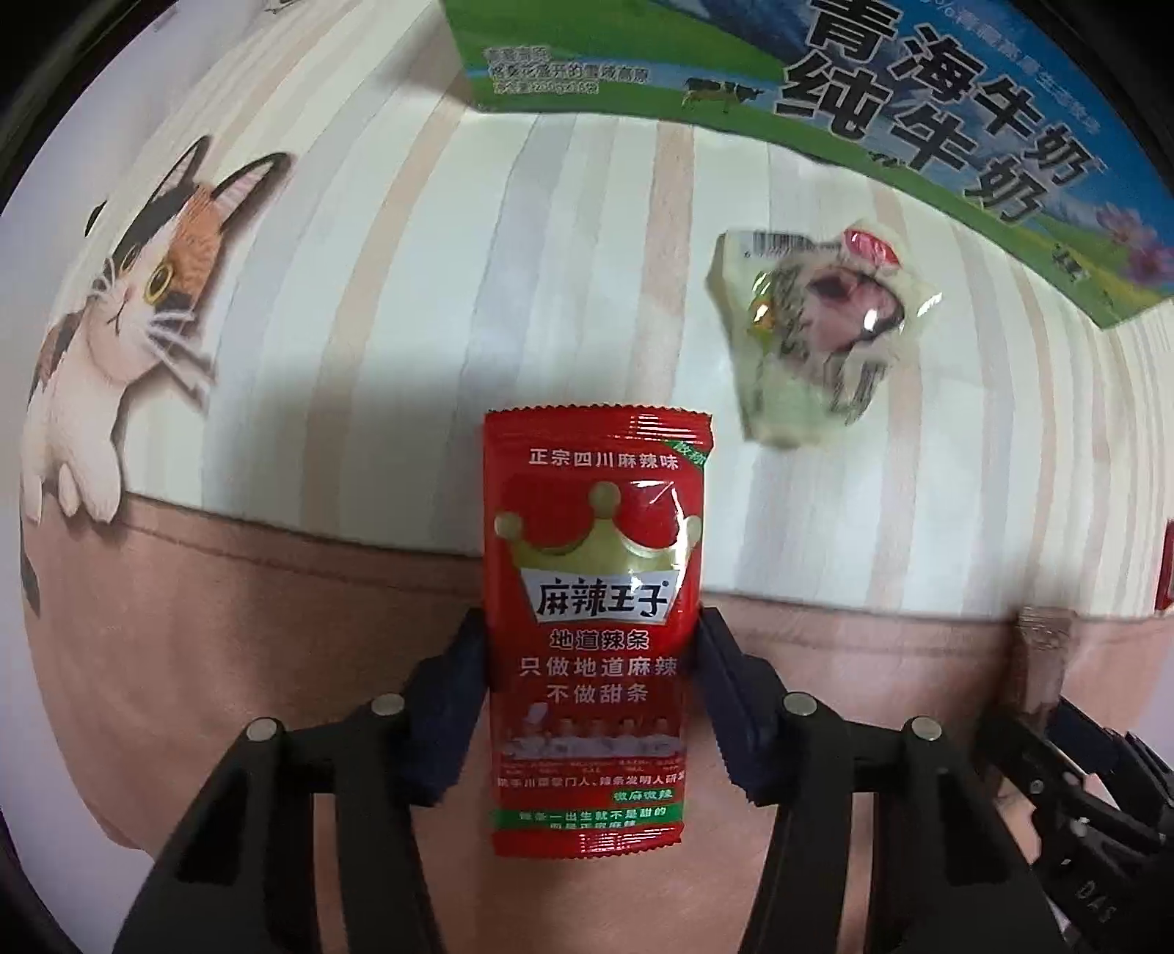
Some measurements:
A grasp on the red spicy-strip pack requires a jaw opening of about 4.7 cm.
Relative to the camera, the red spicy-strip pack sits at a depth of 9.9 cm.
